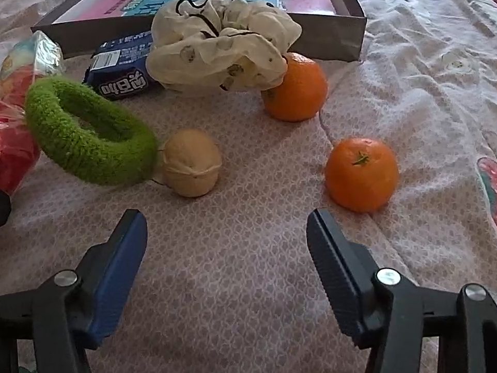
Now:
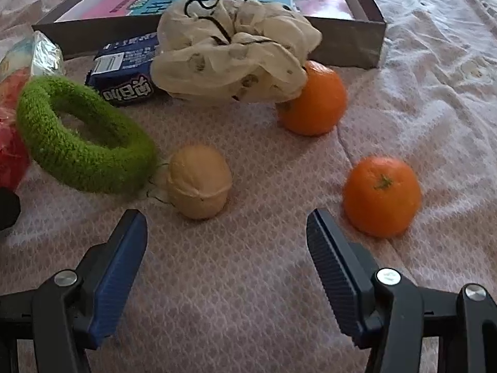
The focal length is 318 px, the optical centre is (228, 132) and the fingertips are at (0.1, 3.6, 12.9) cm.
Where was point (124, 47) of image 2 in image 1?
[120, 45]
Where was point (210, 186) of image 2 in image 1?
[202, 164]
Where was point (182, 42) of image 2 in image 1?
[174, 38]
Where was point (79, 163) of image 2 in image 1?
[82, 154]
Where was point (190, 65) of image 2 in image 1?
[181, 57]
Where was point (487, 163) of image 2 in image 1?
[464, 144]
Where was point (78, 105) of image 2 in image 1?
[76, 102]
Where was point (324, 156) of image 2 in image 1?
[307, 140]
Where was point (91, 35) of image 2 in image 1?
[88, 35]
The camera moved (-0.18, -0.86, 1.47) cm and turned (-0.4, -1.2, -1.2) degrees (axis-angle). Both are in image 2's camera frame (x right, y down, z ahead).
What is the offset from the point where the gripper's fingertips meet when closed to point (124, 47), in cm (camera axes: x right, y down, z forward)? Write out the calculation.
In image 1: (120, 45)
Lens distortion: small
With the camera's turn undone = (120, 45) rotated by (0.4, 1.2, 1.2) degrees = (129, 41)
Shift in y = 41 - 47 = -6 px, too small to triangulate
Estimated depth ~ 20.5 cm
Right of the camera ~ -7.2 cm
Down from the camera ~ -5.9 cm
From the fingertips = (right, down, depth) - fingertips = (-7.2, -5.9, 20.5) - (0.1, 3.6, 12.9) = (-7.3, -9.5, 7.6) cm
Between the fingers? no
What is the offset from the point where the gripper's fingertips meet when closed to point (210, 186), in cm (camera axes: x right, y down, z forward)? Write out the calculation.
In image 1: (202, 164)
Lens distortion: small
With the camera's turn undone = (202, 164) rotated by (0.4, 1.2, 1.2) degrees = (208, 161)
Shift in y = 161 - 186 = -25 px
Pixels from centre = 161 - 132 = 29 px
Depth = (focal length * move down - pixels from centre * move ahead) / shift = (318 * (-0.86) - 29 * 1.47) / (-25) = (-273.48 - 42.63) / (-25) = -316.11 / (-25) = 12.6 cm
Right of the camera = (x - centre x) * depth / focal length = (210 - 228) * 12.6 / 318 = -0.7 cm
Down from the camera = (y - centre y) * depth / focal length = (186 - 132) * 12.6 / 318 = 2.1 cm
From the fingertips = (right, down, depth) - fingertips = (-0.7, 2.1, 12.6) - (0.1, 3.6, 12.9) = (-0.8, -1.5, -0.3) cm
Between the fingers? maybe
